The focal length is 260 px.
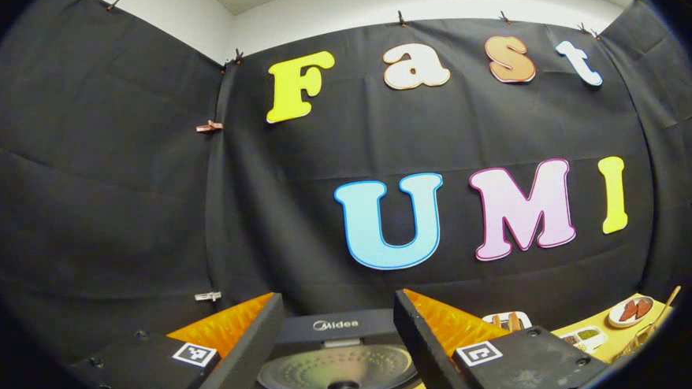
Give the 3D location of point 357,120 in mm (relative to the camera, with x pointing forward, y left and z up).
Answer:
(797, -39, 275)

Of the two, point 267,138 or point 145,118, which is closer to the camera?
point 145,118

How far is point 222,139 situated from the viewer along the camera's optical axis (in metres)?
0.892

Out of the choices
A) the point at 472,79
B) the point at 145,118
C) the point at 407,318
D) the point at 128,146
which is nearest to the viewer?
the point at 407,318

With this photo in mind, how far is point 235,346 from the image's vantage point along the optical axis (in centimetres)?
7.9

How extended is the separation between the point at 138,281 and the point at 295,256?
1.664 feet

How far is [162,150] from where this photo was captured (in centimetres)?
67.0

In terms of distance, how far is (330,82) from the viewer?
85.6cm

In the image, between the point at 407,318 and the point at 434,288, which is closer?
the point at 407,318

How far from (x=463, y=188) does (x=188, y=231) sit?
87.6 centimetres

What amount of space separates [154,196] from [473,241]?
3.157ft

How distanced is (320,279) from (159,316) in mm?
535

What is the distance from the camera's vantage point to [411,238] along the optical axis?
2.242ft

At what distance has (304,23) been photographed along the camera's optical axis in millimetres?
1046

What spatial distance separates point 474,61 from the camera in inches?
28.40

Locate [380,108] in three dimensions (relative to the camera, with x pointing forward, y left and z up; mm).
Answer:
(783, -116, 323)

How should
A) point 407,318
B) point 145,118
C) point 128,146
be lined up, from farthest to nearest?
point 145,118 → point 128,146 → point 407,318

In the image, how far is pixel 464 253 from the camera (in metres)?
0.639

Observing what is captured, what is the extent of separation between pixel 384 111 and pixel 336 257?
0.549 meters

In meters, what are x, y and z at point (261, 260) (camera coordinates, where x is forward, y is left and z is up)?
(0.770, 0.276, -0.249)

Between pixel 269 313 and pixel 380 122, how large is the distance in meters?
0.750

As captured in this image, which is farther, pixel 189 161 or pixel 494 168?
pixel 189 161

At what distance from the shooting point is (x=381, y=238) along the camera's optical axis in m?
0.704
